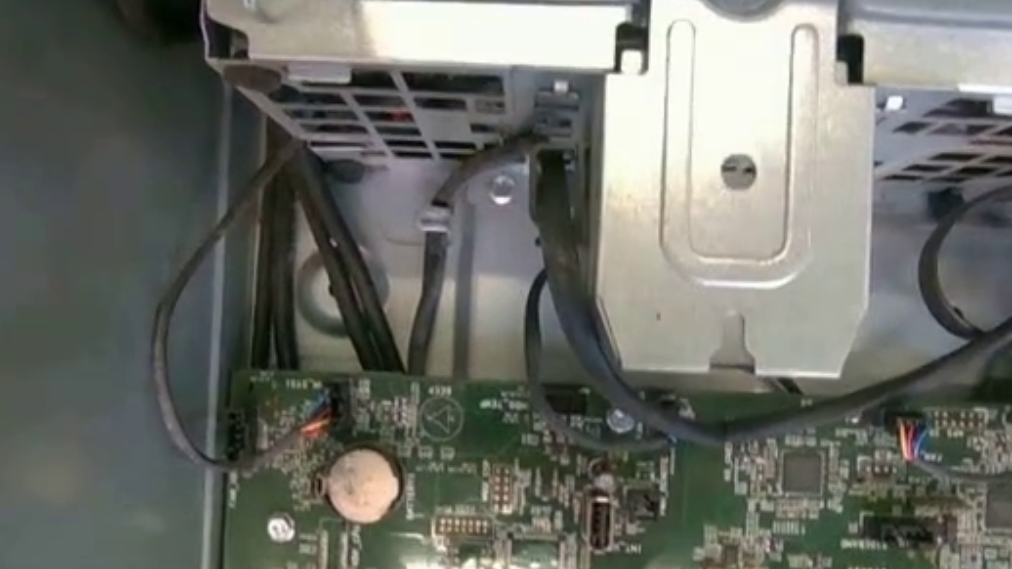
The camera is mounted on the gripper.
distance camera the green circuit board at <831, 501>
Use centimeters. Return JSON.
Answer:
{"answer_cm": 21.7}
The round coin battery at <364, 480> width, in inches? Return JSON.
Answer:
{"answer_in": 0.8}
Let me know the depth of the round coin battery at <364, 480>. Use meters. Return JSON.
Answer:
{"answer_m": 0.212}
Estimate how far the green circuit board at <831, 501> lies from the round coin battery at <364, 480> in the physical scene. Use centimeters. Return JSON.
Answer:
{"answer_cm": 13.1}
